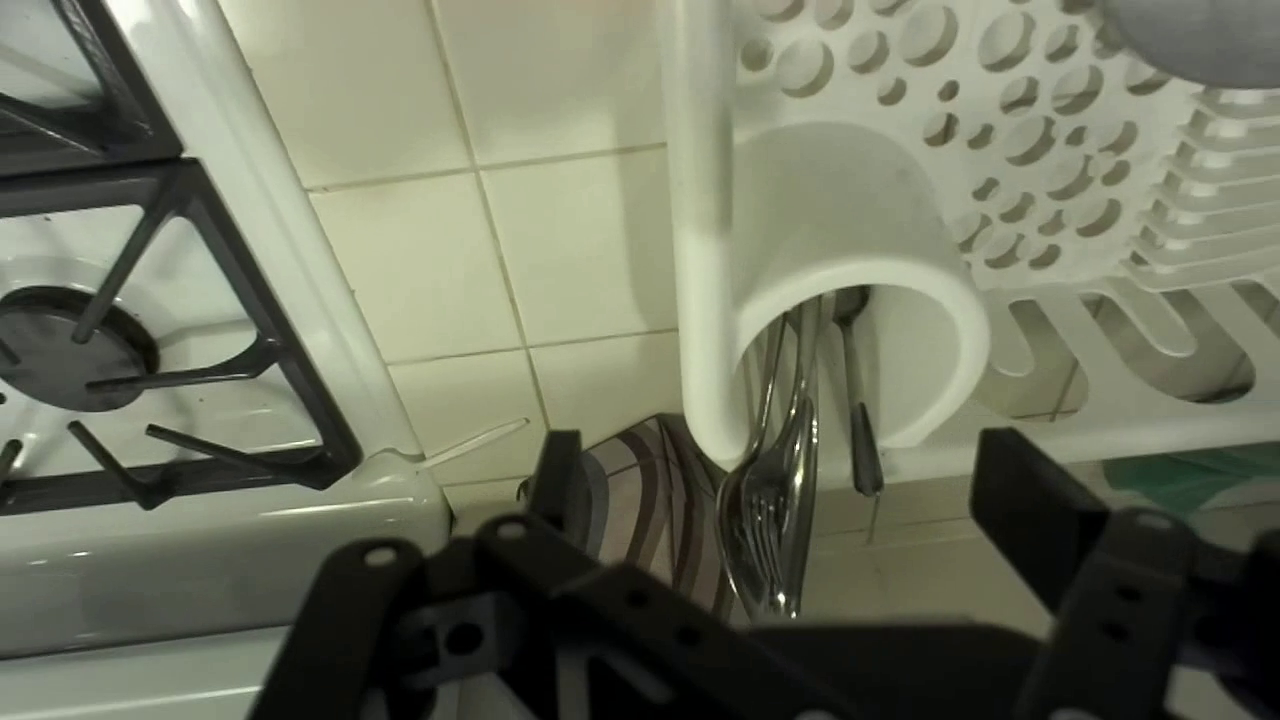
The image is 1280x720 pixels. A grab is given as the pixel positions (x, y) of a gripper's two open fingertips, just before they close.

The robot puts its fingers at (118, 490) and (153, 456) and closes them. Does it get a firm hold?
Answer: Yes

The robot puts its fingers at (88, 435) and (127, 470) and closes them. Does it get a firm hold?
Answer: No

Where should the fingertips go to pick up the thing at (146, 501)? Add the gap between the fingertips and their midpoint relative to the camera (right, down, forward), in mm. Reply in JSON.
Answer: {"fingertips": [[89, 471], [139, 444]], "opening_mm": 47, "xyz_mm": [-334, 59, 463]}

